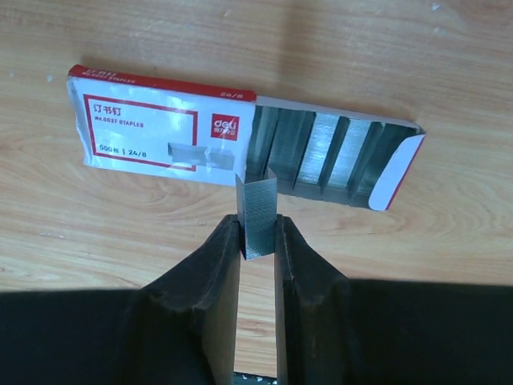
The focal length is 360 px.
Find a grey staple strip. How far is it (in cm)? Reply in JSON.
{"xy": [255, 192], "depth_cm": 12.3}
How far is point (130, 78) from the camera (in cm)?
13.1
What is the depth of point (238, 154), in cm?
14.0
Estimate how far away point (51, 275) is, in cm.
21.4
